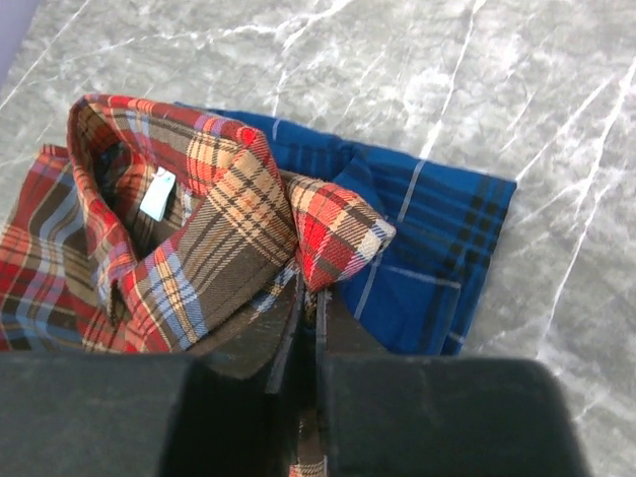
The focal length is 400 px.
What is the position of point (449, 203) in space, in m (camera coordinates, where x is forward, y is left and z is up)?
(0.241, -0.080, 0.021)

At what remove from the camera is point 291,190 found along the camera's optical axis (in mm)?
150

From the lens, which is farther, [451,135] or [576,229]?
[451,135]

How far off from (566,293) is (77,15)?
1.686 feet

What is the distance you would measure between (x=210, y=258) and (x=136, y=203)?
0.336ft

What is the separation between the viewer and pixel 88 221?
0.768ft

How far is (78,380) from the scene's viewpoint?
0.033 meters

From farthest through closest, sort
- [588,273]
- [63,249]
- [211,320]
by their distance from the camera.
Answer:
1. [63,249]
2. [588,273]
3. [211,320]

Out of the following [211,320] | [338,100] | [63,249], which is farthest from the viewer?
[338,100]

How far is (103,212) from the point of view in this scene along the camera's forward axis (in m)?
0.224

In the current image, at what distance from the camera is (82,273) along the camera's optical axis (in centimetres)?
25.2

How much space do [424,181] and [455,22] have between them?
11.9 centimetres

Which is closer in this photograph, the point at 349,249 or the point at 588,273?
the point at 349,249

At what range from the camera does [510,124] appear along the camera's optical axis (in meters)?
0.252

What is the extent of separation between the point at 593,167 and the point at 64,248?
0.334 m

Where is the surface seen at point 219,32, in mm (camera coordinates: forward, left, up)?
(345, 86, 179)

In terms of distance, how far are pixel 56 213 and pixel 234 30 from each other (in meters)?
0.205

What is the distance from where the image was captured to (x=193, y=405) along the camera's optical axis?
4.0 centimetres

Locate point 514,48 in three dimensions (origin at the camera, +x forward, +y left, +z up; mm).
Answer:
(254, -129, 124)

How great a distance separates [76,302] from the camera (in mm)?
249

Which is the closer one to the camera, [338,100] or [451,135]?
[451,135]

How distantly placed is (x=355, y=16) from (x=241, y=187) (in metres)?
0.221

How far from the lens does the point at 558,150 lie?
0.790 ft
